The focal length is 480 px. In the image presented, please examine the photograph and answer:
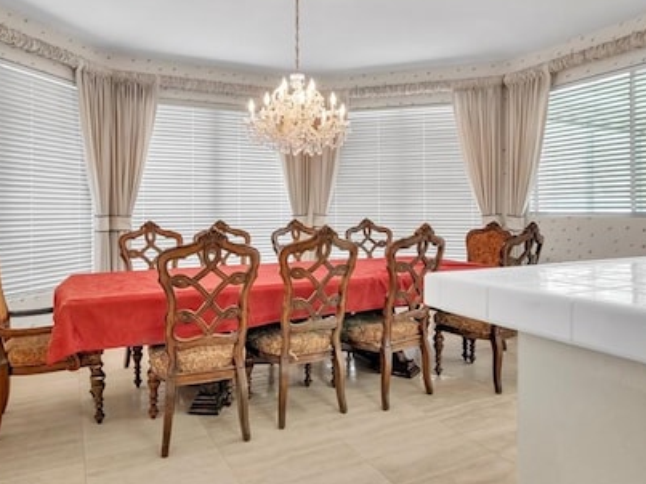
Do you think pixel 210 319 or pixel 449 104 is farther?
pixel 449 104

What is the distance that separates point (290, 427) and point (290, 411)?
0.71ft

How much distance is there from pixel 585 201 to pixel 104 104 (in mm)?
4390

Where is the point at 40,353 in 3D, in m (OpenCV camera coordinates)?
(-1.46, 0.57, 2.44)

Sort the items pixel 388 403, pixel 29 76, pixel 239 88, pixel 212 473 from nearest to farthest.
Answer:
pixel 212 473 < pixel 388 403 < pixel 29 76 < pixel 239 88

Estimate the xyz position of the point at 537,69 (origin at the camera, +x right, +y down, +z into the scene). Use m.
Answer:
(2.00, -1.62, 4.46)

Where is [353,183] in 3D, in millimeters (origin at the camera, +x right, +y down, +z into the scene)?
(336, -667, 5356)

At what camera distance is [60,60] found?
3824 mm

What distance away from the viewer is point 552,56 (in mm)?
4412

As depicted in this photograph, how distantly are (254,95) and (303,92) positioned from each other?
2111 mm

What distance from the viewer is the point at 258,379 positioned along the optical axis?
342cm

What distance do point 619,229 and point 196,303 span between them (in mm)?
3507

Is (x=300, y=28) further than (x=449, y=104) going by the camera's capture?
No

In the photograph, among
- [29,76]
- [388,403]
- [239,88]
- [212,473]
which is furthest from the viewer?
[239,88]

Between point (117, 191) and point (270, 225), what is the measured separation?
163 centimetres

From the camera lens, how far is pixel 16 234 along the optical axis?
11.9 feet

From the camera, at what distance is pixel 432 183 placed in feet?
17.0

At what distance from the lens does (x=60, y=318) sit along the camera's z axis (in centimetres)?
225

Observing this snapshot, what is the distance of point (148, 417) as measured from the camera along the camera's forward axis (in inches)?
108

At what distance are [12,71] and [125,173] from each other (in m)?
1.18

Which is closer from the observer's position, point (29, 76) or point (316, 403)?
point (316, 403)

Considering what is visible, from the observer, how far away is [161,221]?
4.70 m

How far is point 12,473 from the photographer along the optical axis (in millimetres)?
2163
